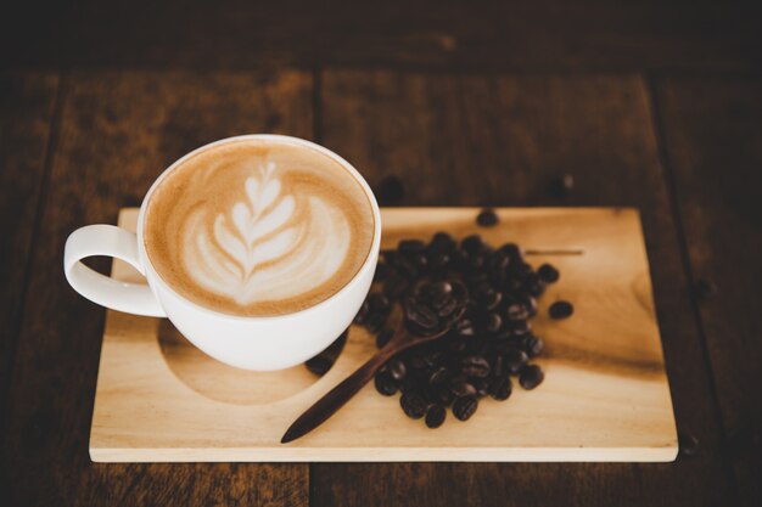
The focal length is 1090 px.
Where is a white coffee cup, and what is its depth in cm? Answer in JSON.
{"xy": [207, 321], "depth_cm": 45.9}
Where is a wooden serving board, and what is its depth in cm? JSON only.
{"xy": [373, 427], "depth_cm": 51.4}
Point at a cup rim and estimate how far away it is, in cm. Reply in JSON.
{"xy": [275, 139], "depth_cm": 50.8}
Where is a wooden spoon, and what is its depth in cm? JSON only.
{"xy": [358, 379], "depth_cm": 52.0}
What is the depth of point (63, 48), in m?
0.675
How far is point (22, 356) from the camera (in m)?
0.548
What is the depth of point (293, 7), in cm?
71.5
